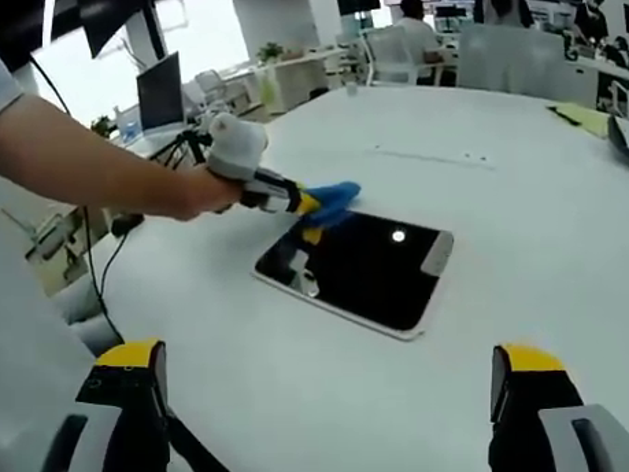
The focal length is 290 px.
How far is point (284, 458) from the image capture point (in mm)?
193

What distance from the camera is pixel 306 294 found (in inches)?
13.06

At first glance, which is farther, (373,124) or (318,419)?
(373,124)

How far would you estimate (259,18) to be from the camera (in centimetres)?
450.9

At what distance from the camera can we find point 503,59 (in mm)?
763

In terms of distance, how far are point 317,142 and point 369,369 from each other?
1.905 feet

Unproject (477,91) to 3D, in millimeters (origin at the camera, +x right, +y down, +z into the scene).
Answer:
(591, -513, 826)

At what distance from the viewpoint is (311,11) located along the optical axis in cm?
530.5

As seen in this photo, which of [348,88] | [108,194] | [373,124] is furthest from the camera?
[348,88]

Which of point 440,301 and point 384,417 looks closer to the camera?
point 384,417

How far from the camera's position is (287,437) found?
21.0 centimetres

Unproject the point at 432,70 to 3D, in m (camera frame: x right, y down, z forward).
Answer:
(0.944, -1.304, 1.891)

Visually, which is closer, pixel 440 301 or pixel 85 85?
pixel 440 301

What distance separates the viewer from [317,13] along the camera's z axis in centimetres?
478.4

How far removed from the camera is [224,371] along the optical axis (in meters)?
0.28

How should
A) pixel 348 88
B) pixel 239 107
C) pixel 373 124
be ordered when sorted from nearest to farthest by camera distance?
pixel 373 124
pixel 348 88
pixel 239 107

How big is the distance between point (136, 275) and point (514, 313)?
22.16 inches

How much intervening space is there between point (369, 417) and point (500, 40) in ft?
4.00

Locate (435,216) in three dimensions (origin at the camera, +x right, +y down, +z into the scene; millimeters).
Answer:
(172, -27, 387)

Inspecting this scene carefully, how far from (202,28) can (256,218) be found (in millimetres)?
5216

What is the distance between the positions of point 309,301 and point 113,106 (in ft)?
14.94

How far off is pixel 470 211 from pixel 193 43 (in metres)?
5.23

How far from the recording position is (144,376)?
0.08 m
